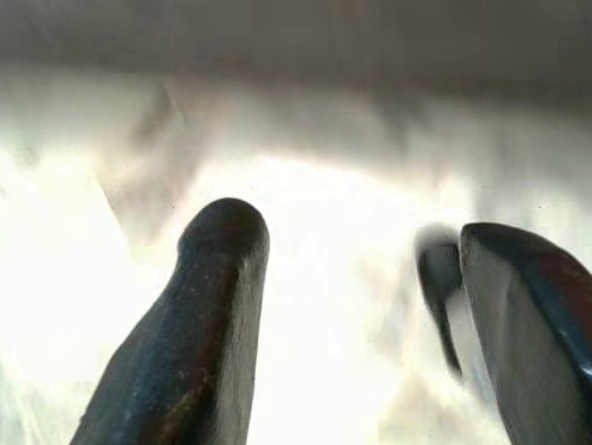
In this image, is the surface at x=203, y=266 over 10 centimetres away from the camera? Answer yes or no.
no

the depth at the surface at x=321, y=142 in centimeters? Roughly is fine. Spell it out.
sixty-five centimetres

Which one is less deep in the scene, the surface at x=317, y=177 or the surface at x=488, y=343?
the surface at x=488, y=343

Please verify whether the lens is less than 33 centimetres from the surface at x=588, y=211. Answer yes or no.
no

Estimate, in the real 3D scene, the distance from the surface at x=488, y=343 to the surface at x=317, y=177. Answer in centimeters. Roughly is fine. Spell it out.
fifty-seven centimetres

